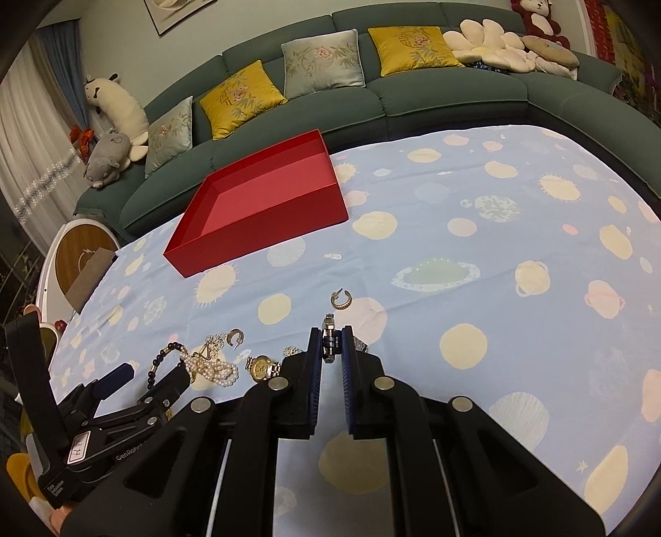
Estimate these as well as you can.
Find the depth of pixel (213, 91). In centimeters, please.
About 106.6 cm
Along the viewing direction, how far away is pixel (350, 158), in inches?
About 15.4 in
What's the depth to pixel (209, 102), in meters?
About 1.073 m
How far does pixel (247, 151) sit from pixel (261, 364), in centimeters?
About 90.9 cm
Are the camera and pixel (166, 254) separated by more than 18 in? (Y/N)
N
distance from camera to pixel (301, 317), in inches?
About 8.4 in
